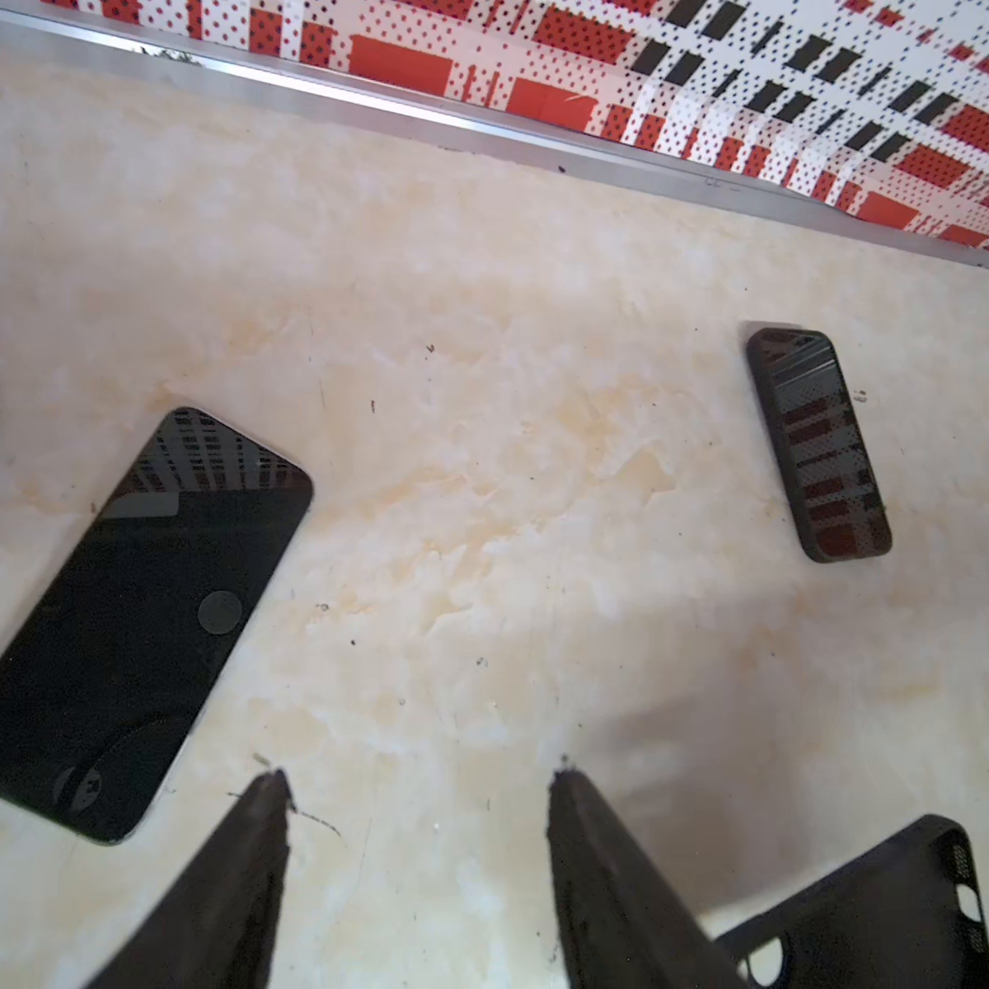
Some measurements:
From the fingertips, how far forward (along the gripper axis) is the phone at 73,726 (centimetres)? 8.0 centimetres more.
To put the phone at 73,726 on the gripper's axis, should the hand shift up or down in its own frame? Move the gripper down.
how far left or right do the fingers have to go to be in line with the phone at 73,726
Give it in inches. 4.7 inches left.
